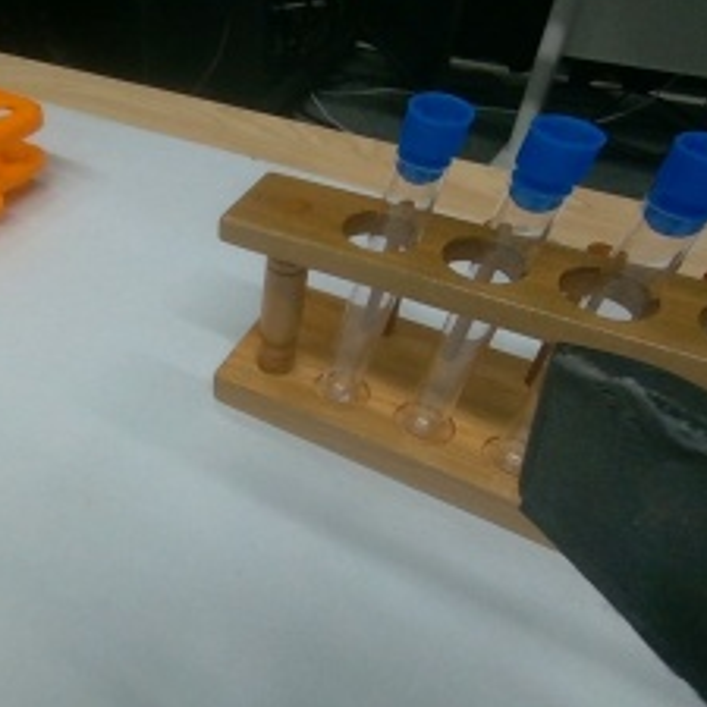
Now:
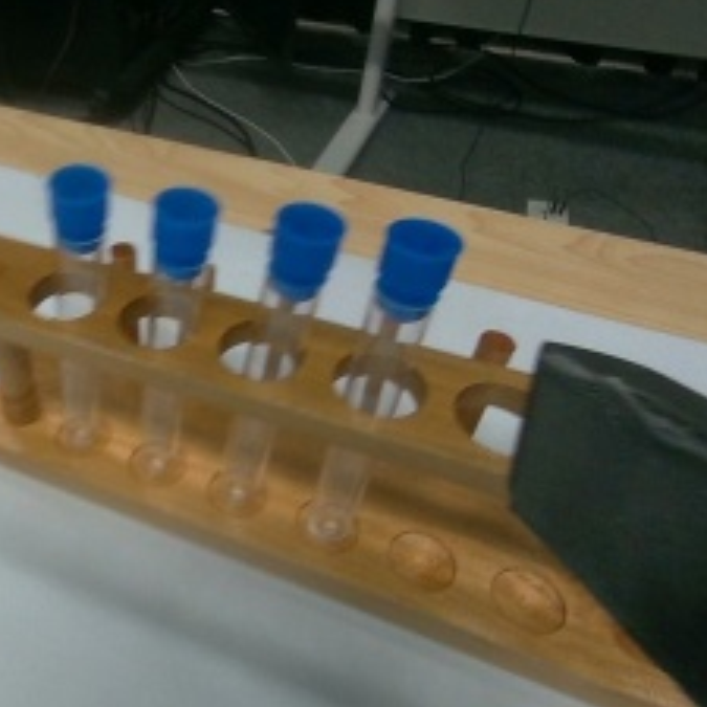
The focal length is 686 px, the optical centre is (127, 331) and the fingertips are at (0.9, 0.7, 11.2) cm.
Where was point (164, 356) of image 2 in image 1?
[503, 290]
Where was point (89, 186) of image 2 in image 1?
[453, 109]
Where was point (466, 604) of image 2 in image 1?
out of view
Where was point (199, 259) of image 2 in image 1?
[565, 190]
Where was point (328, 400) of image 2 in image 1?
[700, 342]
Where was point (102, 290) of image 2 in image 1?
[421, 229]
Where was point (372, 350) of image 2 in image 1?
out of view
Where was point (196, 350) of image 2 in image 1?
[536, 287]
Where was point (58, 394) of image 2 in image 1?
[326, 344]
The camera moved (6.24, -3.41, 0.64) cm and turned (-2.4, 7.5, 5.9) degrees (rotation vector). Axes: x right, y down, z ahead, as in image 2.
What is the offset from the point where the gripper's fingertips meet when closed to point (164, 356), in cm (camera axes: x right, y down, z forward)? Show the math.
Match in image 1: (503, 290)
Lens distortion: small
With the camera's turn undone = (503, 290) rotated by (2.4, -7.5, -5.9) degrees = (388, 232)
Shift in x = 388 - 164 = 224 px
Pixels from centre = 388 - 127 = 261 px
Depth = (focal length * move right - pixels from centre * move ahead) / shift = (686 * 6.24 - 261 * 0.64) / 224 = (4280.64 - 167.04) / 224 = 4113.6 / 224 = 18.4 cm
Right of the camera = (x - centre x) * depth / focal length = (164 - 127) * 18.4 / 686 = 1.0 cm
Down from the camera = (y - centre y) * depth / focal length = (356 - 331) * 18.4 / 686 = 0.7 cm
Offset = (right, down, depth) - fingertips = (1.0, 0.7, 18.4) - (0.9, 0.7, 11.2) = (0.1, 0.0, 7.2) cm
Would the fingertips close on that exact spot? no
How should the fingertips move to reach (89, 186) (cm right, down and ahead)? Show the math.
Match in image 1: (453, 109)
Lens distortion: small
With the camera's turn undone = (453, 109) rotated by (2.4, -7.5, -5.9) degrees = (328, 62)
Shift in x = 328 - 89 = 239 px
Pixels from centre = 328 - 127 = 201 px
Depth = (focal length * move right - pixels from centre * move ahead) / shift = (686 * 6.24 - 201 * 0.64) / 239 = (4280.64 - 128.64) / 239 = 4152 / 239 = 17.4 cm
Right of the camera = (x - centre x) * depth / focal length = (89 - 127) * 17.4 / 686 = -1.0 cm
Down from the camera = (y - centre y) * depth / focal length = (186 - 331) * 17.4 / 686 = -3.7 cm
Offset = (right, down, depth) - fingertips = (-1.0, -3.7, 17.4) - (0.9, 0.7, 11.2) = (-1.9, -4.4, 6.2) cm
Would the fingertips close on that exact spot? no
